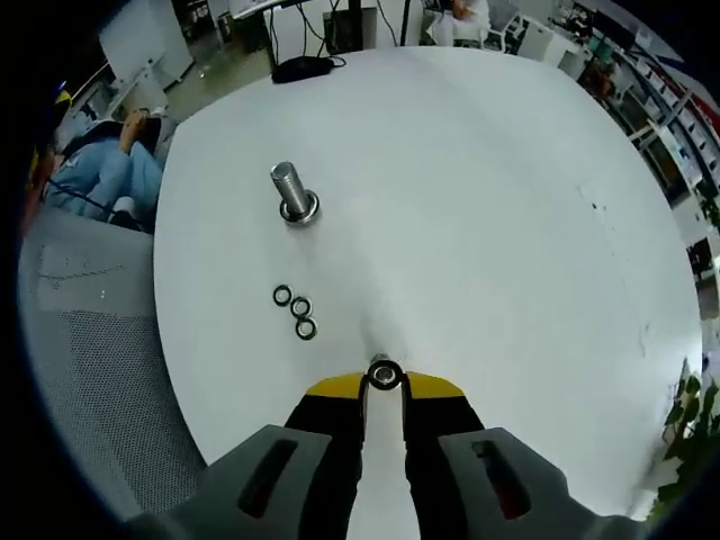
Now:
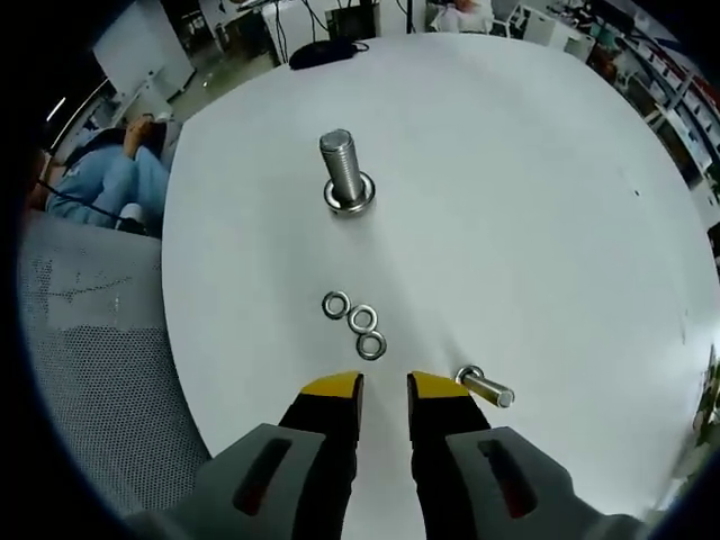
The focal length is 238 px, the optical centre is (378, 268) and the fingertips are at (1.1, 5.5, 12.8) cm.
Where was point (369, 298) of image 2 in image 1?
[309, 291]
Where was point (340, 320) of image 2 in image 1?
[285, 307]
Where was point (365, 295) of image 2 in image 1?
[306, 288]
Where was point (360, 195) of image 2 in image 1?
[307, 209]
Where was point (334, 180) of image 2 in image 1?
[285, 199]
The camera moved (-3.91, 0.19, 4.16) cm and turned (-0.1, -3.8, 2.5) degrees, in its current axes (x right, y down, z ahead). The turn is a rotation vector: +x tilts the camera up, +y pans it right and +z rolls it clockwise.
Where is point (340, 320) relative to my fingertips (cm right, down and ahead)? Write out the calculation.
Same point in image 1: (285, 307)
Lens distortion: too large to triangulate
Estimated depth ~ 15.2 cm
Right of the camera = (x - centre x) * depth / focal length = (340 - 378) * 15.2 / 238 = -2.4 cm
Down from the camera = (y - centre y) * depth / focal length = (320 - 268) * 15.2 / 238 = 3.3 cm
From the fingertips = (right, down, depth) - fingertips = (-2.4, 3.3, 15.2) - (1.1, 5.5, 12.8) = (-3.5, -2.2, 2.4) cm
Between the fingers? no
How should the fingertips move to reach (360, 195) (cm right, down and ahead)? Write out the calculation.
Same point in image 1: (307, 209)
Lens distortion: too large to triangulate
Estimated depth ~ 16.0 cm
Right of the camera ~ -1.2 cm
Down from the camera ~ -5.1 cm
From the fingertips = (right, down, depth) - fingertips = (-1.2, -5.1, 16.0) - (1.1, 5.5, 12.8) = (-2.3, -10.6, 3.2) cm
Between the fingers? no
